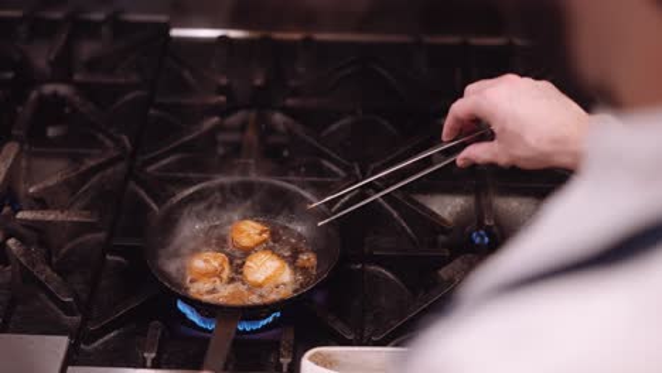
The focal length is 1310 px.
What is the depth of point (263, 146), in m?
1.634
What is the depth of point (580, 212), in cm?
89.3
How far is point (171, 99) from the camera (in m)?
1.674
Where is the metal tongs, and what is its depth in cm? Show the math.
Location: (398, 167)
Opposite edges: (317, 223), (491, 130)
Apparent size = sqrt((491 - 317)^2 + (223 - 130)^2) = 197 px
Actual size: about 21.5 cm
Distance from the camera = focal length * actual size / apparent size = 1310 * 21.5 / 197 = 143.0 cm
